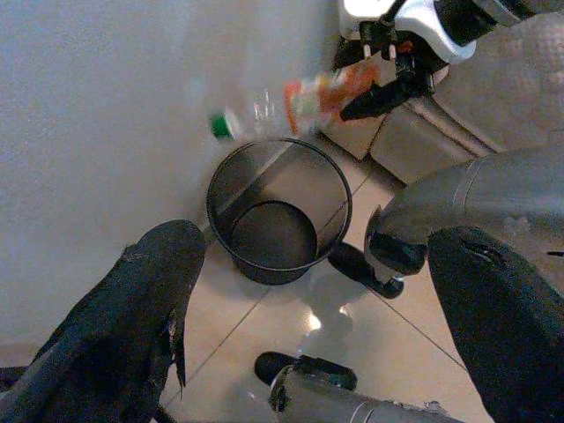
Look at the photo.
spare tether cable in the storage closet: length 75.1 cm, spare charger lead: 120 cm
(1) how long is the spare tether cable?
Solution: The spare tether cable is 75.1 cm long.
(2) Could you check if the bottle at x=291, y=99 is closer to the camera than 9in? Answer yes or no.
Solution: no
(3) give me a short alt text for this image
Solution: A robot hand holds a bottle near a black mesh bin on a tiled floor.
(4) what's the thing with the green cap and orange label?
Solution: a plastic bottle
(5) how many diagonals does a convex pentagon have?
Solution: A convex pentagon has five diagonals.
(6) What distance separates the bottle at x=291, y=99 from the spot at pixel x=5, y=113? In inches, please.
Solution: 9.8in
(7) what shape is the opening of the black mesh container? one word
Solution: Round
